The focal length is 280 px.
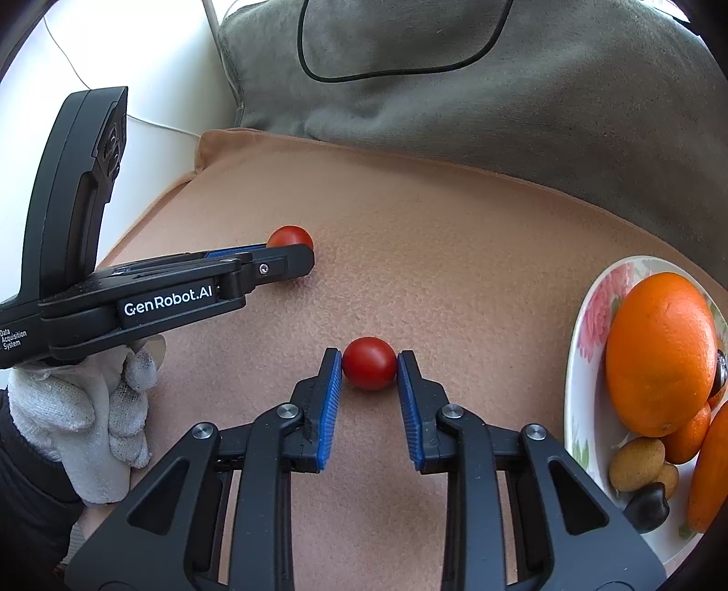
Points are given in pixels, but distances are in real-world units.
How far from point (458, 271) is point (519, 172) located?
0.10m

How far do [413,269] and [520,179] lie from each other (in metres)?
0.11

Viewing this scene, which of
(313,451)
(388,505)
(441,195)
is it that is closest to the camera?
(313,451)

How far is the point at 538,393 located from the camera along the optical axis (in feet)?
0.35

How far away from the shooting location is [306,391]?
94 millimetres

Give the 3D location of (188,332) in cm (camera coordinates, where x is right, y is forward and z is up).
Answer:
(-12.0, 16.0, -3.1)

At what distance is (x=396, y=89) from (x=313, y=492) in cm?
26.3

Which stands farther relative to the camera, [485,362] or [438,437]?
[485,362]

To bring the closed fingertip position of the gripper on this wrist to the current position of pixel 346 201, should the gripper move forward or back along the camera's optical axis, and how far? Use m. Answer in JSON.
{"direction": "forward", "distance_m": 0.080}

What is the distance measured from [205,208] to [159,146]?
13.7 cm

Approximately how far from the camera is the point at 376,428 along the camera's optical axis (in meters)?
0.11

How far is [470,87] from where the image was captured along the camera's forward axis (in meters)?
0.14

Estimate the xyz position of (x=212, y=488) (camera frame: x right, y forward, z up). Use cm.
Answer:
(-4.0, 5.0, -5.2)

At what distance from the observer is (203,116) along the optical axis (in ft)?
0.91

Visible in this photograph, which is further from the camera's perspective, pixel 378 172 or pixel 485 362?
pixel 378 172

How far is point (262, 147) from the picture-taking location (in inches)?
11.29

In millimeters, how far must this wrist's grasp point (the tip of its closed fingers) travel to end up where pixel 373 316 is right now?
28

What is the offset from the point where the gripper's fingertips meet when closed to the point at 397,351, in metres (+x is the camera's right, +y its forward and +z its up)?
(0.014, 0.004, 0.005)

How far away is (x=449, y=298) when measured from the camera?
0.15m

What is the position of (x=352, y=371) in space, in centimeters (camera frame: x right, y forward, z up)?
(-0.6, 11.6, -3.6)

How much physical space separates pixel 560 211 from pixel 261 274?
0.20m

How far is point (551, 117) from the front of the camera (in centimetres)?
11.8

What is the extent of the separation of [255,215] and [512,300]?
0.676ft

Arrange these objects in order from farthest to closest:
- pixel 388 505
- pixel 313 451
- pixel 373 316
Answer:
pixel 373 316, pixel 388 505, pixel 313 451

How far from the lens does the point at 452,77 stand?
0.14 meters

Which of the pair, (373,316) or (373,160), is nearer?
(373,316)

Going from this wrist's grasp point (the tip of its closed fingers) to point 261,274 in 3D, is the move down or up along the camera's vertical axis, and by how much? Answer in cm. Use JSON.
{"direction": "up", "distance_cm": 4.3}
